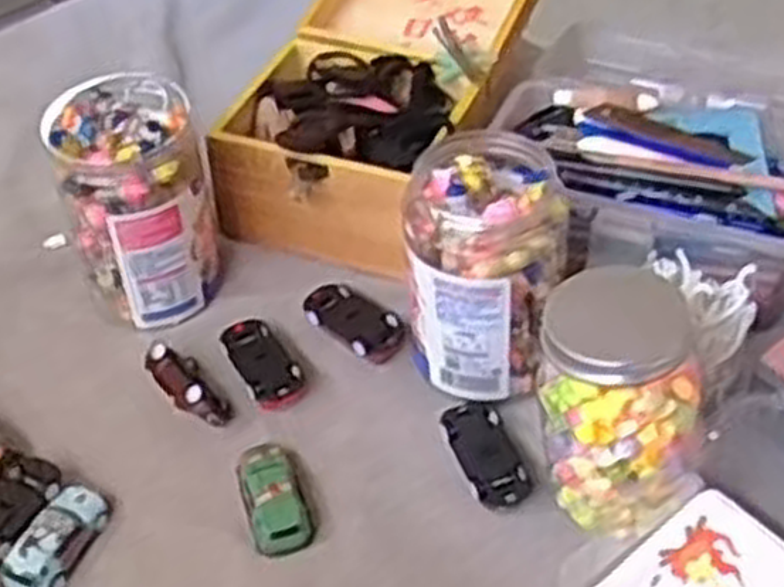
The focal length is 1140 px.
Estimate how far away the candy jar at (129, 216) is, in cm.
67.3
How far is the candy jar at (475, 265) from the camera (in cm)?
60.6
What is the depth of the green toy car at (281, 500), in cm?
58.3
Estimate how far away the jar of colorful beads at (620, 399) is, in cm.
52.7
